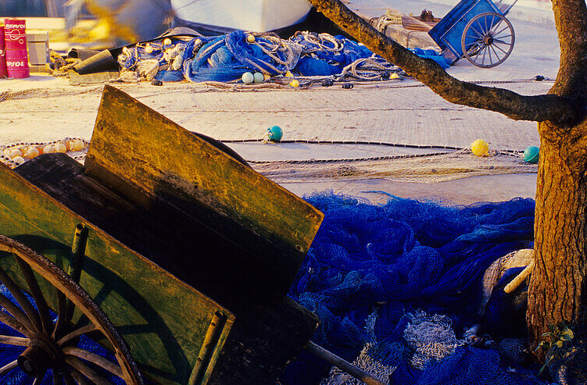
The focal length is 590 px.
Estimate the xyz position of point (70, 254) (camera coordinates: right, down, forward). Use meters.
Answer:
(-0.87, 0.24, 2.32)

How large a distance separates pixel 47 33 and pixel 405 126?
7995 millimetres

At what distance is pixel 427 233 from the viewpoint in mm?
4348

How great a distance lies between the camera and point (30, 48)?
11.4 m

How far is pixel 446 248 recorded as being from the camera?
13.1ft

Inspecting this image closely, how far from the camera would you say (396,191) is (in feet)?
18.3

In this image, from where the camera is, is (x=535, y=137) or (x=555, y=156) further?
(x=535, y=137)

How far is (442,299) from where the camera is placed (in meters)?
3.73

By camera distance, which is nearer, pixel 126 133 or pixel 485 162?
pixel 126 133

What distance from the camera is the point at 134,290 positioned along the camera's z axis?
87.9 inches

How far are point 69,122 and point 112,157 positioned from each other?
4.91 m

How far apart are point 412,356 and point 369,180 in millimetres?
2752

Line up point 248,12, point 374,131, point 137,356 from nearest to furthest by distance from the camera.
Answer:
point 137,356 < point 374,131 < point 248,12

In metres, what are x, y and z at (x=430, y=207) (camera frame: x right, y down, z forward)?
(1.10, 0.12, 4.71)

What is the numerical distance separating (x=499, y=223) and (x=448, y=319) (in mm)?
939

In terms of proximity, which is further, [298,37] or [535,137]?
[298,37]

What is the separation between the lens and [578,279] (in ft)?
10.2

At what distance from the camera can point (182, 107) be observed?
28.0 ft

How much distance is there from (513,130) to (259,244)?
18.5 feet

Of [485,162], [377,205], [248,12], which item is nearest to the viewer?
[377,205]

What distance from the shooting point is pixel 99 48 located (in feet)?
44.1

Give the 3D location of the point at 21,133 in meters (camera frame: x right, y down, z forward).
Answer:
(-3.28, -0.72, 7.08)

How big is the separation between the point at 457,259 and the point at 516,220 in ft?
1.66
